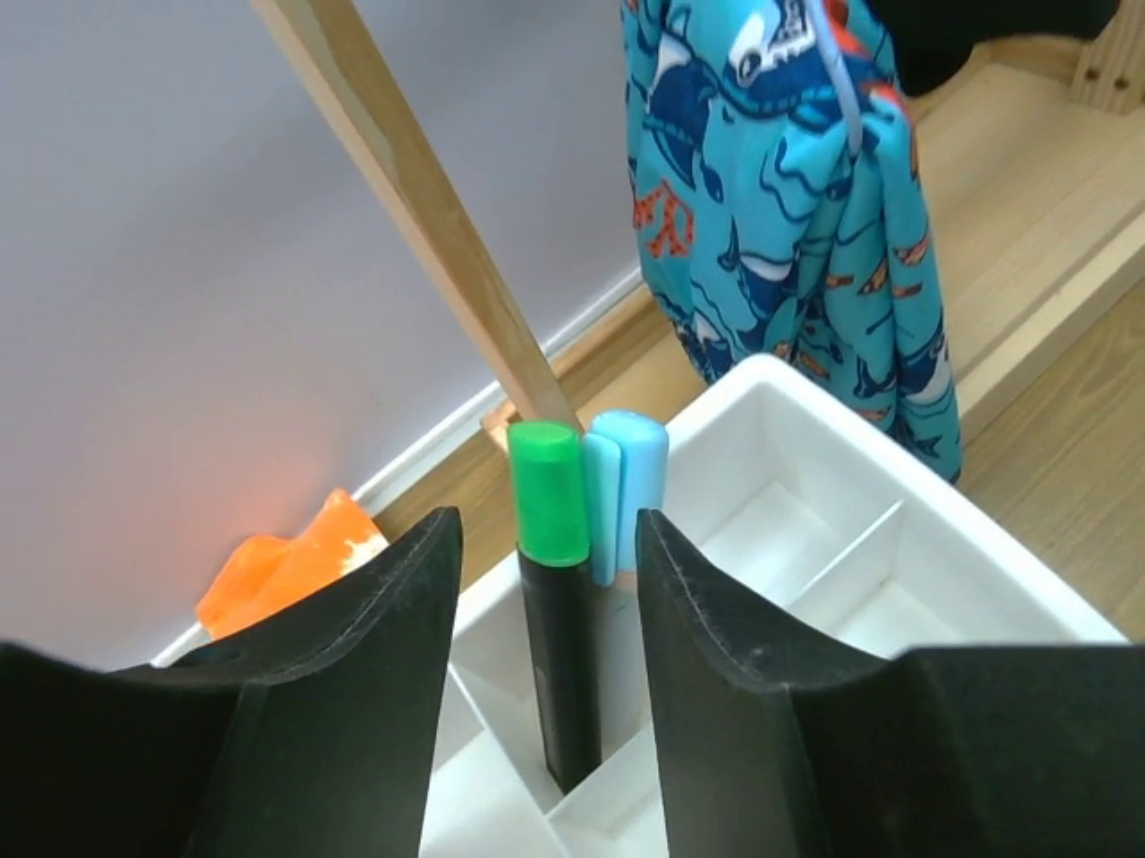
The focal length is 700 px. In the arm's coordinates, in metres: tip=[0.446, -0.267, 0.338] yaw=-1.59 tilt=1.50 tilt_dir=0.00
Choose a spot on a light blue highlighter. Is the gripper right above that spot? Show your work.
Light blue highlighter: at (630, 474)
Spot straight below the gripper: (598, 596)
Error right in the image ≈ 0.014 m
Error up in the image ≈ 0.025 m
Image right, in the arm's axes = (cos(yaw), sin(yaw)) = (cos(-1.59), sin(-1.59)) = (-0.019, -1.000)
Image up, in the arm's axes = (-sin(yaw), cos(yaw)) = (1.000, -0.019)
Move = error right × image right + error up × image up = 0.014 × (-0.019, -1.000) + 0.025 × (1.000, -0.019) = (0.025, -0.014) m
Goal = tip + move = (0.446, -0.267) + (0.025, -0.014) = (0.471, -0.281) m
Length of the move = √(0.025² + (-0.014)²) = 0.029 m
Lined up (within 0.02 m)? 0.029 ≥ 0.02, so no
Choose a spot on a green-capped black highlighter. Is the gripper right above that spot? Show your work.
Green-capped black highlighter: at (559, 608)
Spot straight below the gripper: (598, 596)
Error right in the image ≈ -0.010 m
Error up in the image ≈ -0.003 m
Image right, in the arm's axes = (cos(yaw), sin(yaw)) = (cos(-1.59), sin(-1.59)) = (-0.019, -1.000)
Image up, in the arm's axes = (-sin(yaw), cos(yaw)) = (1.000, -0.019)
Move = error right × image right + error up × image up = -0.010 × (-0.019, -1.000) + (-0.003) × (1.000, -0.019) = (-0.003, 0.010) m
Goal = tip + move = (0.446, -0.267) + (-0.003, 0.010) = (0.443, -0.257) m
Length of the move = √((-0.003)² + 0.010²) = 0.010 m
Lined up (within 0.02 m)? 0.010 < 0.02, so yes
